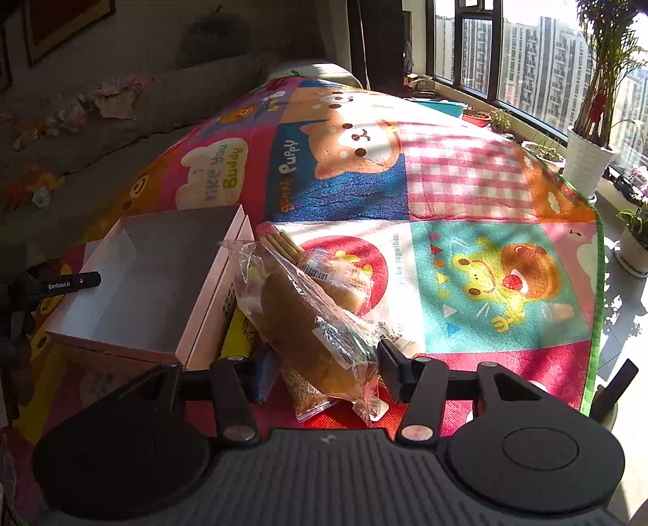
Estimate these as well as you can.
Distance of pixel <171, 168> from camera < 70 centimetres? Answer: yep
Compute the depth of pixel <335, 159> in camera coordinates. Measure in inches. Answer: About 16.5 inches from the camera.
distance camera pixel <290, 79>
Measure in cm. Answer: Roughly 64.4 centimetres.
